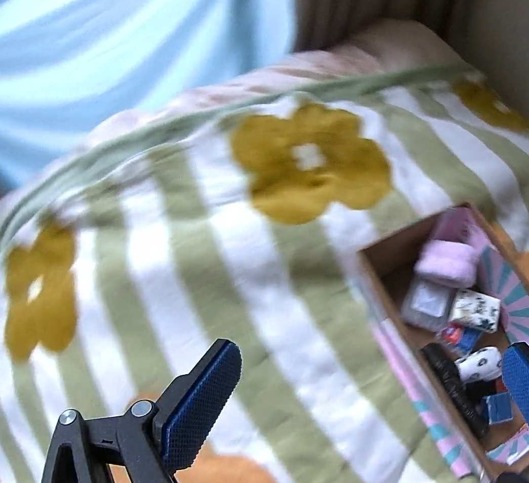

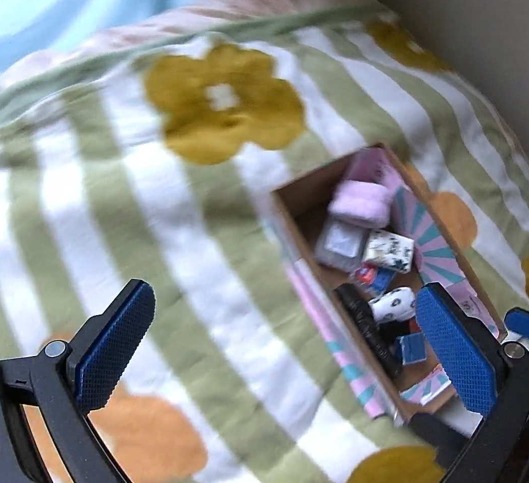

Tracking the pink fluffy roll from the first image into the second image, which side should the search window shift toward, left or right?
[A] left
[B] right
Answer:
[A] left
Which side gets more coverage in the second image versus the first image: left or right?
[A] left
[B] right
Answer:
[B] right
